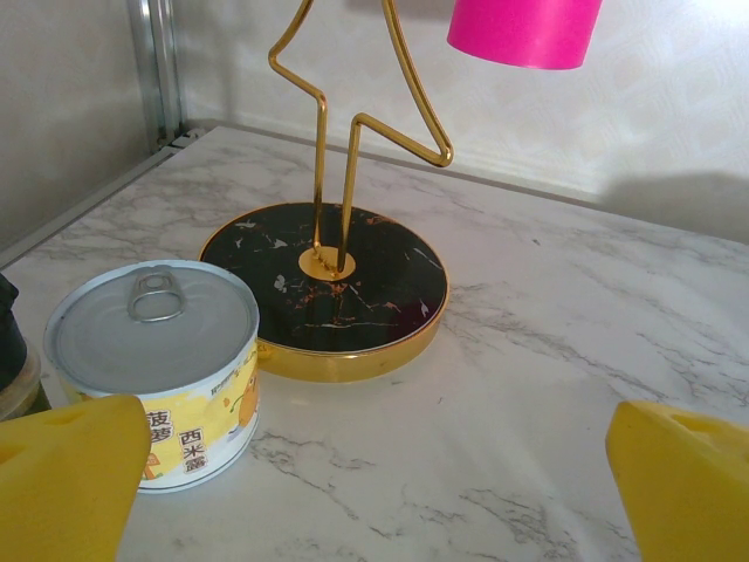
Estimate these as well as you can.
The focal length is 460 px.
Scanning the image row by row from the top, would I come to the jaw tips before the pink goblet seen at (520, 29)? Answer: No.
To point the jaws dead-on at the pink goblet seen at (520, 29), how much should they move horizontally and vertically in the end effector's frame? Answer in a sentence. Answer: Move the gripper 7.5 cm right and 6.9 cm up.
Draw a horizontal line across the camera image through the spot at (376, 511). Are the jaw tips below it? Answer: No.
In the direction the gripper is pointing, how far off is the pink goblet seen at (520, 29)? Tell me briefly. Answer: 21.4 cm along the approach axis.
